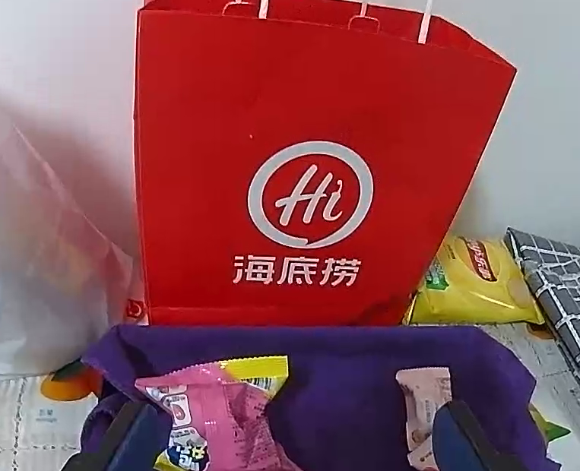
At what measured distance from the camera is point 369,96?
263 mm

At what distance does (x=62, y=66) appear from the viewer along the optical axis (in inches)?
12.68

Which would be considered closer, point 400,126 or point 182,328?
point 400,126

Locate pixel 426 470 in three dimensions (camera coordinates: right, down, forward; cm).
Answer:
(10.0, 17.0, 30.0)

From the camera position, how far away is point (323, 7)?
306 millimetres

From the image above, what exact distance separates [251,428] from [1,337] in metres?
0.179

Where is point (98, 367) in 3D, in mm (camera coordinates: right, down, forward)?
(-137, 91, 303)

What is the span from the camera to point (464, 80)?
26.0cm

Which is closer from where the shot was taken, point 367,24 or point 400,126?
point 400,126

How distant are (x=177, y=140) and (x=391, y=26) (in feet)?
0.613

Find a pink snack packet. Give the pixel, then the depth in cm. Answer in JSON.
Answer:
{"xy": [221, 428], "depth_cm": 25.7}

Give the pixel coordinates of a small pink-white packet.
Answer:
[423,412]

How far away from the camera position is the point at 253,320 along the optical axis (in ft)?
1.205

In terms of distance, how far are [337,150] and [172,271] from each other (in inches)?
5.59

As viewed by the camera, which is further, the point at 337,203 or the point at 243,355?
the point at 243,355

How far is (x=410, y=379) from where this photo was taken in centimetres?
35.5

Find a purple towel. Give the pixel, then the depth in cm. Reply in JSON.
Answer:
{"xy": [350, 443], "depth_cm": 32.6}

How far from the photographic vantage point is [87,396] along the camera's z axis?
0.321m

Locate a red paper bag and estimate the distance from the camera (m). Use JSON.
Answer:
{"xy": [305, 124], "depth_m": 0.270}

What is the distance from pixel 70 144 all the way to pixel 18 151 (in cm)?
10.4

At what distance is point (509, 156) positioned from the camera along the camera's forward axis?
0.495 meters
